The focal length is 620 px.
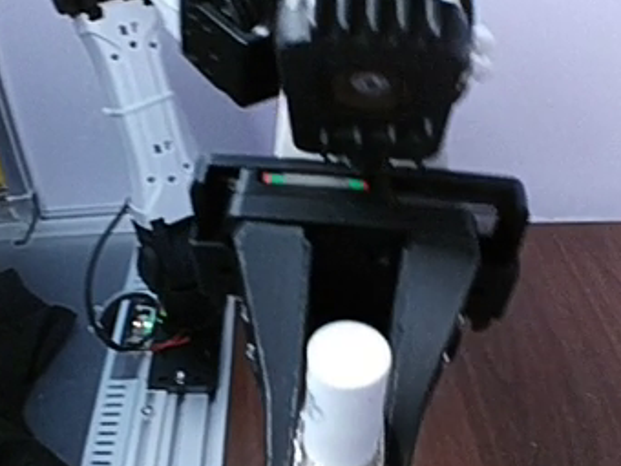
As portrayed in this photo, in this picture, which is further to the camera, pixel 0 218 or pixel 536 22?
pixel 0 218

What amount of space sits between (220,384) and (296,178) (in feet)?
1.430

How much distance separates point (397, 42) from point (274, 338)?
0.080 meters

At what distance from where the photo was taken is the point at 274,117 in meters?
0.749

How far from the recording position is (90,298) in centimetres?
65.6

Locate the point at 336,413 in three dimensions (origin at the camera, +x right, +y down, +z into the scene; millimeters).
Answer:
(5, 34, 114)

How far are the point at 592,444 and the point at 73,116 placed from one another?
26.72 inches

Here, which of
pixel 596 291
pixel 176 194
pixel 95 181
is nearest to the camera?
pixel 176 194

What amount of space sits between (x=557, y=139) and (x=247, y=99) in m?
0.609

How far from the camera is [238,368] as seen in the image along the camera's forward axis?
23.44 inches

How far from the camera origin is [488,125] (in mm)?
752

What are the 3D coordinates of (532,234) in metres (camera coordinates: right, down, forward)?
(0.283, -0.001, 0.758)

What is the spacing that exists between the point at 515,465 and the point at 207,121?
0.520m

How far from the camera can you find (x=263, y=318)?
0.509 feet

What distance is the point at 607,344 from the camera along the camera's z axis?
0.608 m

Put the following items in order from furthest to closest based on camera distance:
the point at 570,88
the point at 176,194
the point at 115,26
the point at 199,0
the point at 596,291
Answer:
1. the point at 570,88
2. the point at 596,291
3. the point at 176,194
4. the point at 115,26
5. the point at 199,0

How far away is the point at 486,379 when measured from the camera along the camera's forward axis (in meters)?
0.579

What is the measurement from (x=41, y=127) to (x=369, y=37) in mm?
716

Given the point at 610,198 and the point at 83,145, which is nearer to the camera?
the point at 83,145

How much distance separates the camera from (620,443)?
1.676 ft

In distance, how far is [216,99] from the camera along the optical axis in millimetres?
727

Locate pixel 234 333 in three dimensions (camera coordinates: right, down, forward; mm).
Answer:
(-78, 103, 629)

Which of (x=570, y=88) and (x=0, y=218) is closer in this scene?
(x=570, y=88)
